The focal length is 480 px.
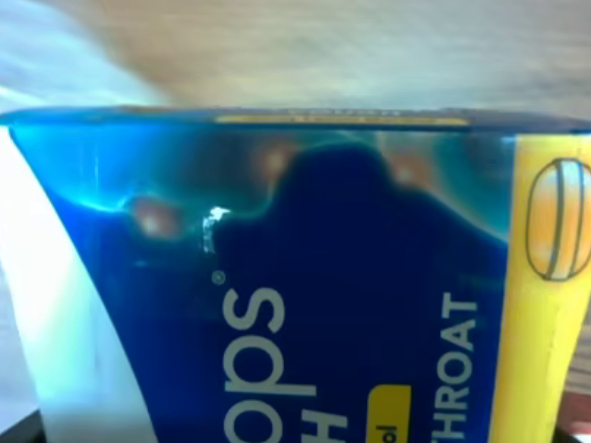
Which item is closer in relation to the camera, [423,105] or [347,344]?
[347,344]

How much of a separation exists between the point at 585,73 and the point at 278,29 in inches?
5.58

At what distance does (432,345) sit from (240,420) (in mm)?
28

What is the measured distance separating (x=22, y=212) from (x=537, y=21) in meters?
0.231

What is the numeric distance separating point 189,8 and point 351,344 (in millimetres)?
218

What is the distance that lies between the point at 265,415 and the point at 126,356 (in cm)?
2.1

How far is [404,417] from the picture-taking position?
0.062 meters

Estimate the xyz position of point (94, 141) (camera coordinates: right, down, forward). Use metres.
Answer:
(-0.026, -0.010, 0.060)

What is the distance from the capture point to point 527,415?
2.42 inches

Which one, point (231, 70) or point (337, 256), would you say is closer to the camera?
point (337, 256)

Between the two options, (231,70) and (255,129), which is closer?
(255,129)

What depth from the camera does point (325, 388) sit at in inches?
2.47

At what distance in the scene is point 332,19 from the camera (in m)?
0.226

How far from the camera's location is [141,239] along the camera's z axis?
0.061 m

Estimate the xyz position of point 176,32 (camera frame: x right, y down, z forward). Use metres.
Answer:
(-0.059, -0.093, 0.235)

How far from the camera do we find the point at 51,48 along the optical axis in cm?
24.2

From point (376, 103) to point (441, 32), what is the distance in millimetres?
43

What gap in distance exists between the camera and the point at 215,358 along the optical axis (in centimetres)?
6.3

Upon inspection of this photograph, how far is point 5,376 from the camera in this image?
0.842 feet

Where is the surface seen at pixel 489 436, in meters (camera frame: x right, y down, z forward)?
(0.025, 0.028, 0.062)

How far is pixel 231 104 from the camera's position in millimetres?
234
